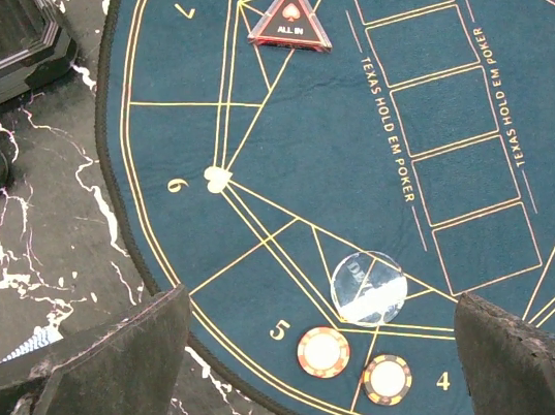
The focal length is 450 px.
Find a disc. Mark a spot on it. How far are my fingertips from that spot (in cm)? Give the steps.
Where the fingertips would meet: pixel (318, 297), depth: about 14.9 cm
Disc: pixel (322, 347), depth: about 36.2 cm
Forward = object depth - fingertip depth = 36.2 - 14.9 = 21.3 cm
Right of the fingertips: about 0.0 cm
Down from the fingertips: about 6.6 cm
Distance = sqrt(forward^2 + right^2 + down^2) = sqrt(21.3^2 + 0.0^2 + 6.6^2) = 22.3 cm
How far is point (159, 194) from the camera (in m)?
0.365
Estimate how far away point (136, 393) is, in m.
0.109
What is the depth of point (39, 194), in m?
0.361
